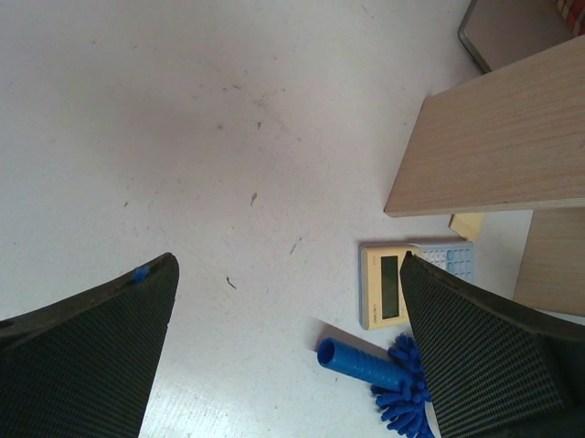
Q1. How far apart, point to point, are pixel [366, 319] and pixel [219, 307]? Measure in centimetres. Use a full sentence.
A1. Pixel [219, 307] lies at a distance from pixel [366, 319] of about 14.0 cm.

Q2. Please report the distance between the lens and pixel [488, 355]. Measure in centimetres. Use a full sentence.
A2. In this image, the depth of pixel [488, 355] is roughly 8.5 cm.

Q3. Compare the depth of pixel [495, 403] and pixel [321, 301]; which is closer to the camera? Use a full sentence.
A3. Weighing pixel [495, 403] against pixel [321, 301] for camera distance, the nearer is pixel [495, 403].

Q4. Tell me the depth offset from pixel [219, 307] to pixel [366, 319]. Measure in centimetres. Use a full sentence.
A4. Seen from the camera, pixel [366, 319] lies further off than pixel [219, 307] by about 5.7 cm.

Q5. Where along the depth axis is pixel [37, 140], counting from the camera? Measure in centimetres. Use a full sentence.
A5. Seen from the camera, pixel [37, 140] lies at a depth of 22.6 cm.

Q6. Estimate depth: pixel [226, 317]. Measure in centimetres. Tell me briefly.
A6. The depth at pixel [226, 317] is 28.1 cm.

Q7. Could you work out the distance between pixel [226, 317] and pixel [495, 403]? Measure in centimetres. Tell me briefly.
A7. The distance separating pixel [226, 317] and pixel [495, 403] is roughly 22.5 cm.

